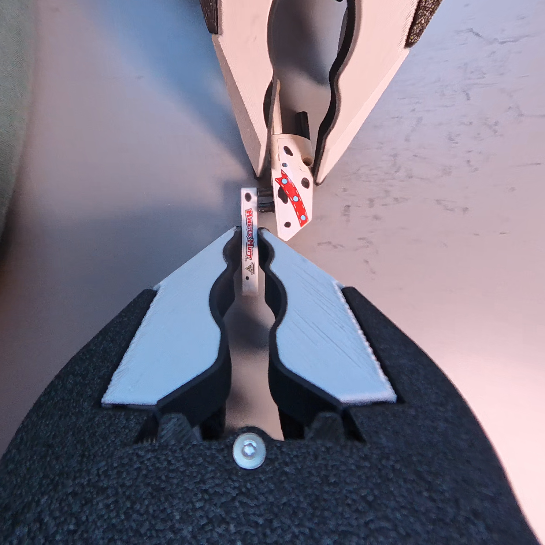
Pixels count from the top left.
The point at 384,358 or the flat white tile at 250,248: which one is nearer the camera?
The point at 384,358
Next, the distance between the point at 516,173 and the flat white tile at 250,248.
15.4 centimeters
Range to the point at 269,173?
16.1 centimeters
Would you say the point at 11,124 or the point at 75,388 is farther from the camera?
The point at 11,124
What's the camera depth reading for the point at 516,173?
17.1 centimeters
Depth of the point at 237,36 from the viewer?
10.7 centimeters
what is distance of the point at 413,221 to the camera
16.6 centimeters
